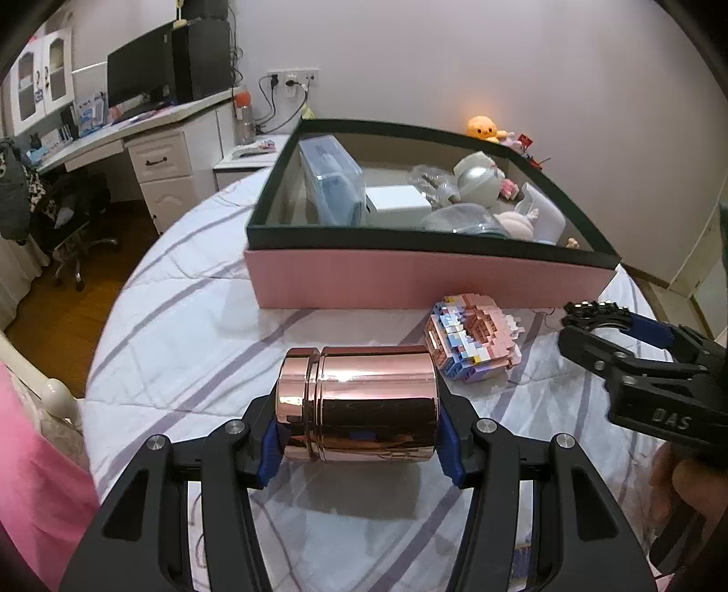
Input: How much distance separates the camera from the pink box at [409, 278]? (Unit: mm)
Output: About 155 millimeters
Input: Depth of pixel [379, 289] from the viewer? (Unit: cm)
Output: About 16.0 centimeters
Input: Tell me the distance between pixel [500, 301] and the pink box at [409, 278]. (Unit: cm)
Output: About 7.3 centimeters
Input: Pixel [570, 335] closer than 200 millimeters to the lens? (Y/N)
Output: Y
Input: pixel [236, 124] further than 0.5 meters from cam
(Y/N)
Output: Y
